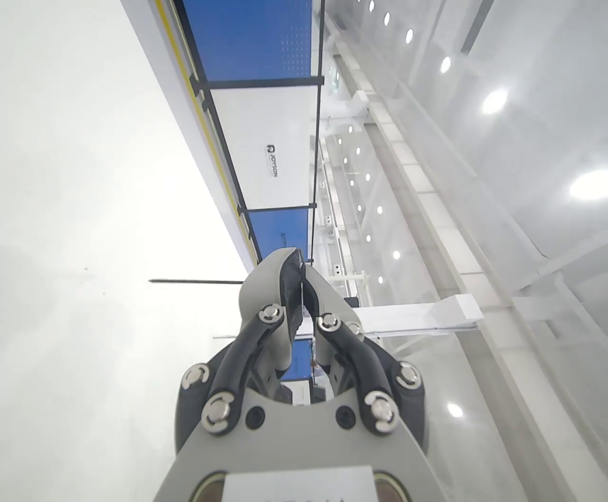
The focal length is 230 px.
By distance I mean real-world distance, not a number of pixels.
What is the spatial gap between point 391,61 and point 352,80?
3.624 feet

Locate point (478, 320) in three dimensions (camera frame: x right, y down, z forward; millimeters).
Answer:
(2614, 798, 3145)

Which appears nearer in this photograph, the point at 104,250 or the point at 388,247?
the point at 104,250

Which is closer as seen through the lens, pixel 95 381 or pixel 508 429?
pixel 95 381

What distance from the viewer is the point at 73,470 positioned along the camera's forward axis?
6.22 inches

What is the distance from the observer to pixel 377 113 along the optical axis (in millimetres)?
5249

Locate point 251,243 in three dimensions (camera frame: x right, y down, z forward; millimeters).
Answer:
(-830, -361, 3454)

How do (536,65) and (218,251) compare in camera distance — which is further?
(536,65)

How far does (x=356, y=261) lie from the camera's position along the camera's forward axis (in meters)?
6.162

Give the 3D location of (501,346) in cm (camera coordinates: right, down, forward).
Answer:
(265.1, 106.8, 279.8)

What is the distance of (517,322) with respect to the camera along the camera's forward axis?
2938 millimetres

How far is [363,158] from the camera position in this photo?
20.026 feet

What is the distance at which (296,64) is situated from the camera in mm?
1664

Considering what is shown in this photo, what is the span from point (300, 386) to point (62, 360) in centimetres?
115.7

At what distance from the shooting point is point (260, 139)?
2.126m

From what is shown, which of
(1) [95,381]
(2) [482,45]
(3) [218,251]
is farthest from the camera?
(2) [482,45]

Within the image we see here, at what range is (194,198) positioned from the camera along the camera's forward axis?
1.312 feet

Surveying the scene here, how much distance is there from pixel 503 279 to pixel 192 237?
4.220 metres

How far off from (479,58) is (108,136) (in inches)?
215.33

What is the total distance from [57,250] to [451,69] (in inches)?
234.09

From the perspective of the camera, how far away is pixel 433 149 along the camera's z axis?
4218mm

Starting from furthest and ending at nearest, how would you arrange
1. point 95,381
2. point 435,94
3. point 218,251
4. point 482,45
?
point 435,94 → point 482,45 → point 218,251 → point 95,381

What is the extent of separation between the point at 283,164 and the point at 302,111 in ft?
1.789
